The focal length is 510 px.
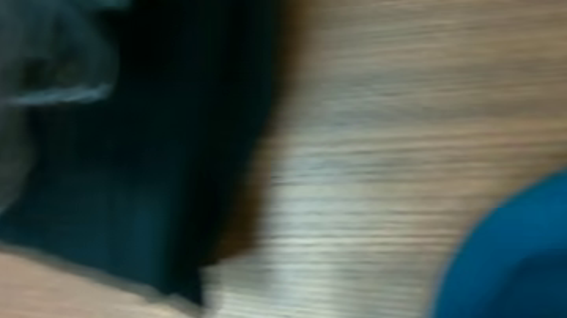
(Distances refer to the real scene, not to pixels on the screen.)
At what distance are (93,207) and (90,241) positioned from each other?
0.011m

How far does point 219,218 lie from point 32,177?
0.152ft

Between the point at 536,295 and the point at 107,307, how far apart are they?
5.16 inches

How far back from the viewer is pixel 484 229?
0.122 m

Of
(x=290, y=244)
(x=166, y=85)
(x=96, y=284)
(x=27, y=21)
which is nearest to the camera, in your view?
(x=27, y=21)

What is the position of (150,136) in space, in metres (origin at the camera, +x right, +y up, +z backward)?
(-0.030, 0.005, -0.125)

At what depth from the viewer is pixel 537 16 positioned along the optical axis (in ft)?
0.375

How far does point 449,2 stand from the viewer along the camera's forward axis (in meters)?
0.122

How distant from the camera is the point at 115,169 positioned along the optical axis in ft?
0.419

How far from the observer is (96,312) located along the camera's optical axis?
0.175m

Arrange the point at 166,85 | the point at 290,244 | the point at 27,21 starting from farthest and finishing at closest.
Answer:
the point at 290,244 → the point at 166,85 → the point at 27,21

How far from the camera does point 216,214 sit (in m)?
0.139

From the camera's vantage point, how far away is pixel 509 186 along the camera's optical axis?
120 mm

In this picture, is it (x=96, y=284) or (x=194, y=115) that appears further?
(x=96, y=284)

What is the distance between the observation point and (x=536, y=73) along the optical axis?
11.5 cm

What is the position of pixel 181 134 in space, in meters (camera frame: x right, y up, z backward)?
(-0.023, 0.005, -0.124)

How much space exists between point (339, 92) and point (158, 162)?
4.8 cm

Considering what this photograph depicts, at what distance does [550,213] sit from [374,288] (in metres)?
0.050

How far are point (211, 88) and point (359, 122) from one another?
0.038 meters

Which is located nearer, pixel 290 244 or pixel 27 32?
pixel 27 32

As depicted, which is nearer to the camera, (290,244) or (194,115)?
(194,115)

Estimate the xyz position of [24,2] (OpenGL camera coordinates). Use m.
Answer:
(-0.045, 0.028, -0.102)

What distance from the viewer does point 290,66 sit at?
141 mm
